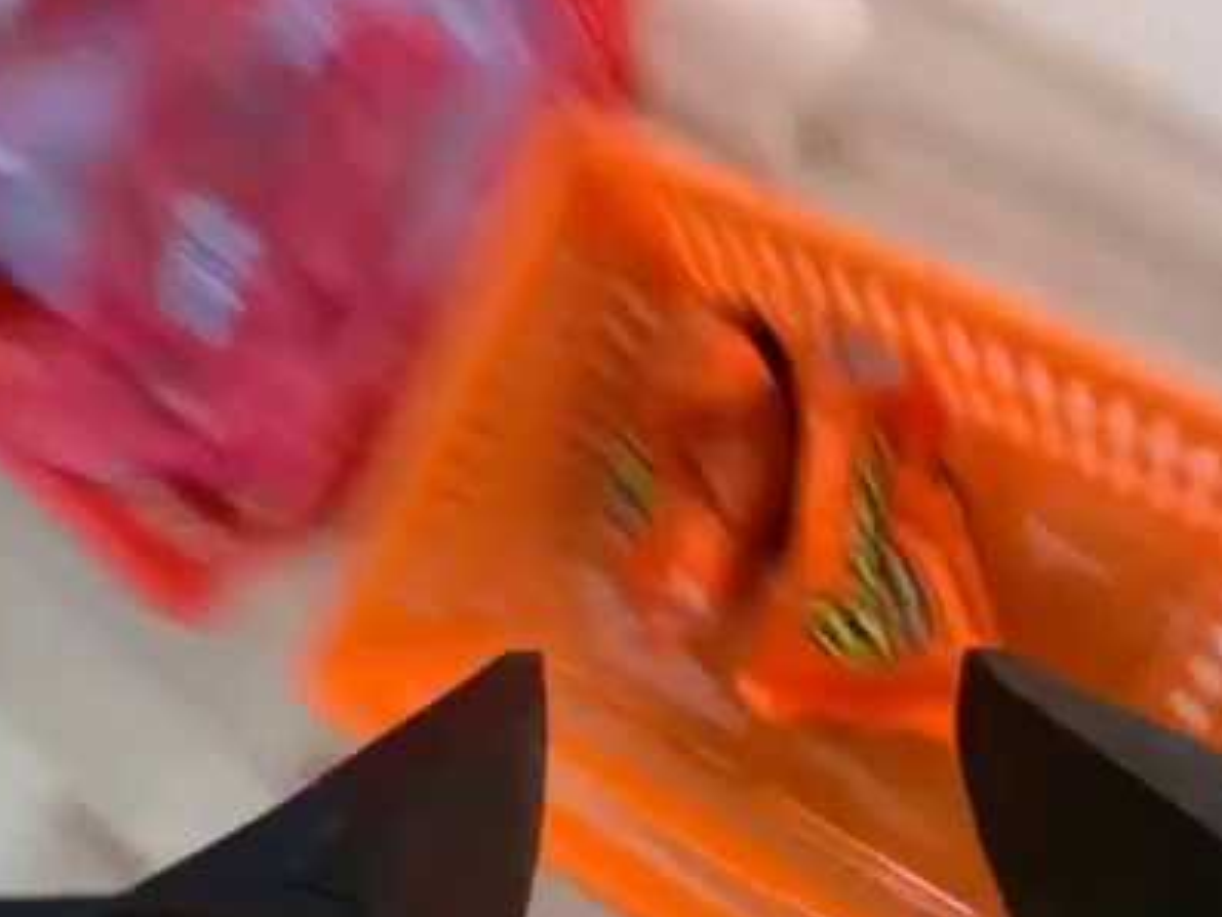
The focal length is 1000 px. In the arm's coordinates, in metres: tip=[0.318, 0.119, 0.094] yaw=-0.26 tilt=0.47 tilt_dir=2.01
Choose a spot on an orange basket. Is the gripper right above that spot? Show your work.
Orange basket: pixel (1208, 586)
Where the gripper would land: (863, 618)
Error right in the image ≈ 0.060 m
Error up in the image ≈ 0.006 m
Image right, in the arm's axes = (cos(yaw), sin(yaw)) = (cos(-0.26), sin(-0.26)) = (0.966, -0.257)
Image up, in the arm's axes = (-sin(yaw), cos(yaw)) = (0.257, 0.966)
Move = error right × image right + error up × image up = 0.060 × (0.966, -0.257) + 0.006 × (0.257, 0.966) = (0.060, -0.010) m
Target = tip + move = (0.318, 0.119) + (0.060, -0.010) = (0.378, 0.109) m
Length of the move = √(0.060² + (-0.010)²) = 0.061 m
Lined up (within 0.02 m)? 0.061 ≥ 0.02, so no
